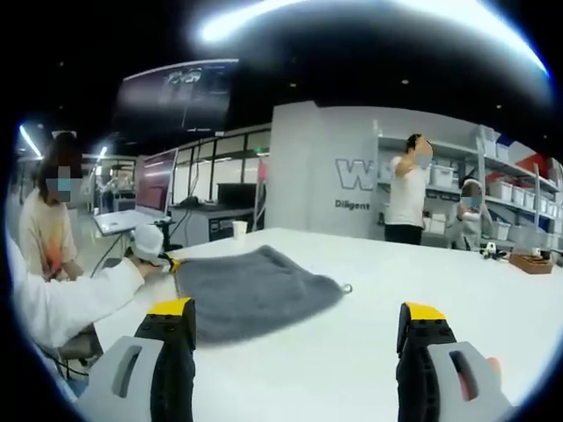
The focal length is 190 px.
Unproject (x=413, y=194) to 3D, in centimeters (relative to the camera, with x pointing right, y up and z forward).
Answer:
(99.1, 20.1, 127.7)

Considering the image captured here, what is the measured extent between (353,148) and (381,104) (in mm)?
947

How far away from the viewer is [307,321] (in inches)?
12.18

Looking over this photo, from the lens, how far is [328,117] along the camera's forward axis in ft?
8.969

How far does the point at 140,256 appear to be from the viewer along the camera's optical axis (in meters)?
0.294

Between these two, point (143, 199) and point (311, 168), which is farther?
point (311, 168)

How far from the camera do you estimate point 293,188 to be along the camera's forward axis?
295.7 centimetres

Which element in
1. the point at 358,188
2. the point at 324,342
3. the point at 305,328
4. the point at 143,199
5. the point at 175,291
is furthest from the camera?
the point at 358,188

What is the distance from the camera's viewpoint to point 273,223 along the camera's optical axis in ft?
10.254

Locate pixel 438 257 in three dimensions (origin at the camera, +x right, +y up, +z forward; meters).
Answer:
(0.732, -0.190, 0.706)

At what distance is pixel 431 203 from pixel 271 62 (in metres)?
3.049

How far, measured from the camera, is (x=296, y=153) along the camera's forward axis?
9.470 feet

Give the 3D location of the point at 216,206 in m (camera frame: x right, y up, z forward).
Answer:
(-1.164, 0.203, 2.690)

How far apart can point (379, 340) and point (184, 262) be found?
532mm

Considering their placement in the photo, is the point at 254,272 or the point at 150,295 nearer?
the point at 150,295

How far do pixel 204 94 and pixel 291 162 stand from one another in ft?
8.113

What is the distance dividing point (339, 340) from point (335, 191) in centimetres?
271.9

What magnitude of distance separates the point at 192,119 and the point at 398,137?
2.201 m

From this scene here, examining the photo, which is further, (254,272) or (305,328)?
(254,272)

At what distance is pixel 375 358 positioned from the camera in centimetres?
20.1

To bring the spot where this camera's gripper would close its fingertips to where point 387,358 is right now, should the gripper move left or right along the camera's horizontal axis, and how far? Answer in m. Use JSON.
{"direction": "right", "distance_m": 0.133}

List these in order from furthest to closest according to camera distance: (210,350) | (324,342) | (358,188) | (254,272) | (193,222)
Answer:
(358,188), (193,222), (254,272), (324,342), (210,350)

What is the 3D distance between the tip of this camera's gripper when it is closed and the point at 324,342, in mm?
193

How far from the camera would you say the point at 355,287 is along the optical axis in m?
0.450

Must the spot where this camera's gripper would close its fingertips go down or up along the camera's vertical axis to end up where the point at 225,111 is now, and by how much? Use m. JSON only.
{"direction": "up", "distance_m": 0.445}

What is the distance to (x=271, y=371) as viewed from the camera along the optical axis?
7.25 inches

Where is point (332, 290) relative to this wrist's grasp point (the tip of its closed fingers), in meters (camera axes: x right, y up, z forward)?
(0.085, -0.116, 0.288)
